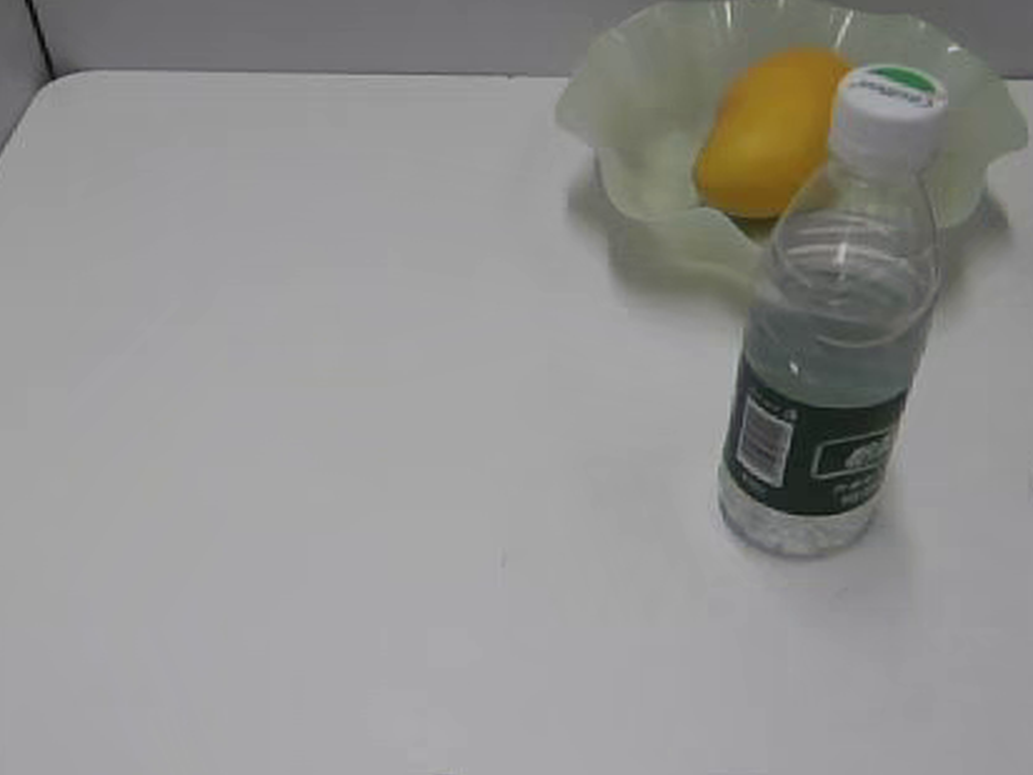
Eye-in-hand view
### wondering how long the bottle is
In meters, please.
approximately 0.171 m

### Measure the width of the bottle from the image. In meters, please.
approximately 0.055 m

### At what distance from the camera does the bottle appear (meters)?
approximately 0.378 m

